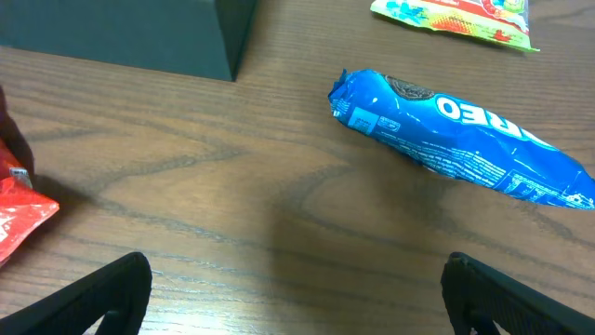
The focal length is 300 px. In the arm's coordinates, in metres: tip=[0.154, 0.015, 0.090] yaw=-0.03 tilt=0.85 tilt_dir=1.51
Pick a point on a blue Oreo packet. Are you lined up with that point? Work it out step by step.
Blue Oreo packet: pixel (461, 140)
Going straight down, the gripper lands at: (288, 288)
Offset right in the picture: about 0.108 m
Offset up in the picture: about 0.086 m
Picture right, in the arm's axes = (cos(yaw), sin(yaw)) = (cos(-0.03), sin(-0.03)) = (1.000, -0.030)
Picture up, in the arm's axes = (-sin(yaw), cos(yaw)) = (0.030, 1.000)
Move = offset right * picture right + offset up * picture up = 0.108 * (1.000, -0.030) + 0.086 * (0.030, 1.000) = (0.111, 0.083) m
Goal = tip + move = (0.154, 0.015) + (0.111, 0.083) = (0.265, 0.098) m
Length of the move = sqrt(0.111^2 + 0.083^2) = 0.139 m
Lined up (within 0.02 m)? 0.139 >= 0.02, so no
